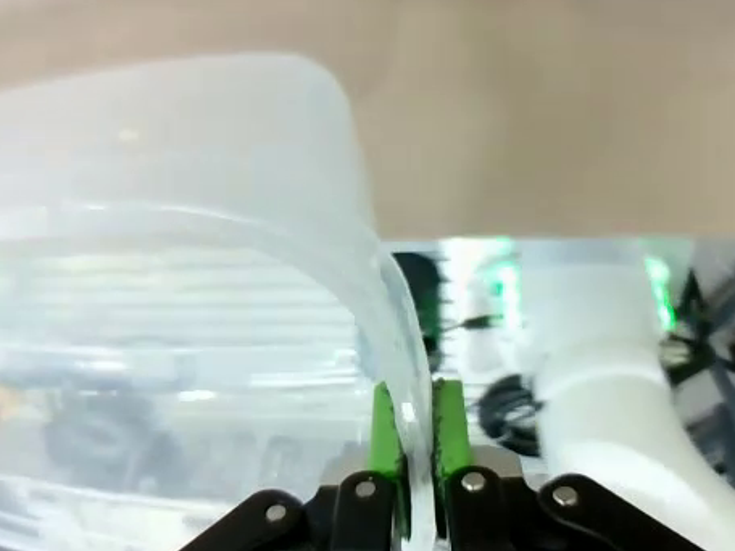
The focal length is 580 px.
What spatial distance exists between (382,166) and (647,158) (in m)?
0.157

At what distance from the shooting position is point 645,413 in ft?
1.219

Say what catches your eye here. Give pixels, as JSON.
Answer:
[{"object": "thin wall", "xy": [132, 129]}]

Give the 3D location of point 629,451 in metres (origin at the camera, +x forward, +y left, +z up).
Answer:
(0.353, -0.174, -0.118)

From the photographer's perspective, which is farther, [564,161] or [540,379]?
[540,379]

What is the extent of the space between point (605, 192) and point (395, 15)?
0.538 ft

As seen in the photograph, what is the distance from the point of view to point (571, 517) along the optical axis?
0.094 metres

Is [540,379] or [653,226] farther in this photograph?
[540,379]

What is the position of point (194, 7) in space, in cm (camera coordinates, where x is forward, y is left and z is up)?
(27.6, 9.2, 14.0)

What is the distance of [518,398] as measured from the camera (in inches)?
27.21

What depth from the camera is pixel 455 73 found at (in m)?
0.292

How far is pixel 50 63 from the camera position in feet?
0.989

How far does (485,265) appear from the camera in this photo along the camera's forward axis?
0.544 metres

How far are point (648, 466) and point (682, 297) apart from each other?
0.271 m

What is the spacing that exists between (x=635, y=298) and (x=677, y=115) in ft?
0.661

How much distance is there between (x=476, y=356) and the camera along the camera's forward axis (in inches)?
24.20

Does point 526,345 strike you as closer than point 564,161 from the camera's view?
No

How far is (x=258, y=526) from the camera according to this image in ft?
0.327
